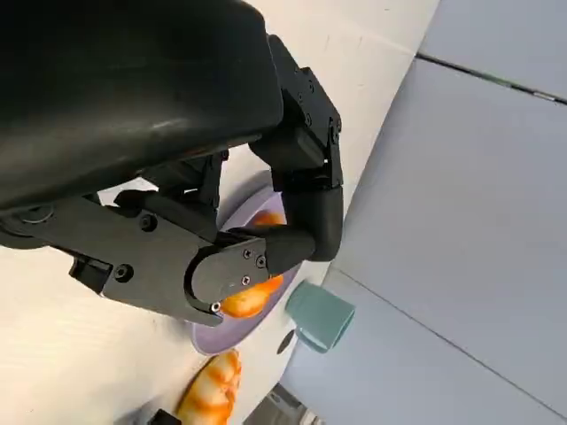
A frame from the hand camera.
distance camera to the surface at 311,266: 0.564m.
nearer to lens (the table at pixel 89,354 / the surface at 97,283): The surface at 97,283.
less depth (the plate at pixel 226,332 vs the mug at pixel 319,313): The plate.
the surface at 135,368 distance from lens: 0.296m.
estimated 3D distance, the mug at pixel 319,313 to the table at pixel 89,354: 0.332m.
